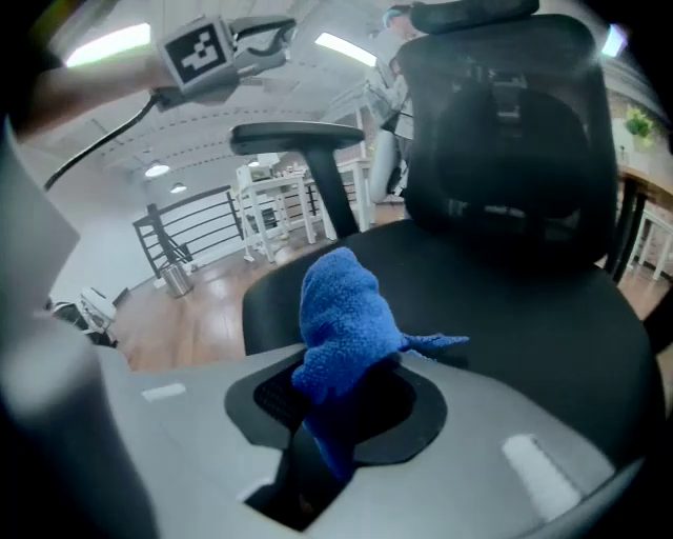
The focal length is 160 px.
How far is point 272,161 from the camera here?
1.26 m

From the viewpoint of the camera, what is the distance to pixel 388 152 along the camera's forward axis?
2.227 ft

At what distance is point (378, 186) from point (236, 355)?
1.08 meters

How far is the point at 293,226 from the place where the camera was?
2461 mm

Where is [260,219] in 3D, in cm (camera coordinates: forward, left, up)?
(122.1, 66.6, 40.3)

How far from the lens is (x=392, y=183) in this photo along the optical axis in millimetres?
807

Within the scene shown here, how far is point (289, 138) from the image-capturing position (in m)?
0.20

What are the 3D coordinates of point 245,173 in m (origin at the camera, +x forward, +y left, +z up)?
(1.196, 0.856, 0.859)

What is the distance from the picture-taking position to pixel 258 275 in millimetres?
1235

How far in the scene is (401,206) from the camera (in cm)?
255.4

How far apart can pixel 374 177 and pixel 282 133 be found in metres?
0.70

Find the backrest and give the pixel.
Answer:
(506, 115)

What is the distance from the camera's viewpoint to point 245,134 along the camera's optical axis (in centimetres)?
16.3
